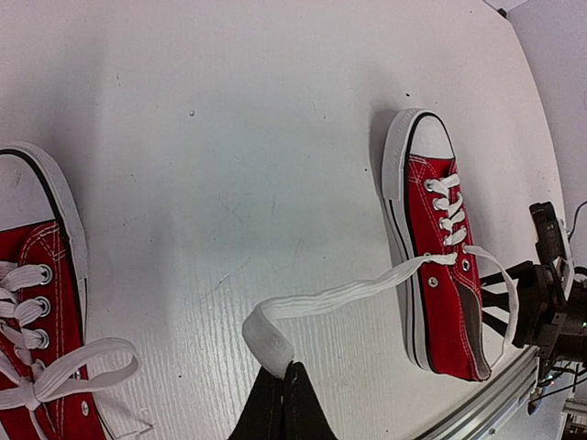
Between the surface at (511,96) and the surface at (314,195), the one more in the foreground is the surface at (314,195).
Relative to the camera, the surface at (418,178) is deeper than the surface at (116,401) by 8 centimetres.
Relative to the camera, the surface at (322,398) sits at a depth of 22 centimetres.
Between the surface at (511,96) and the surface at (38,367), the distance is 69 centimetres.
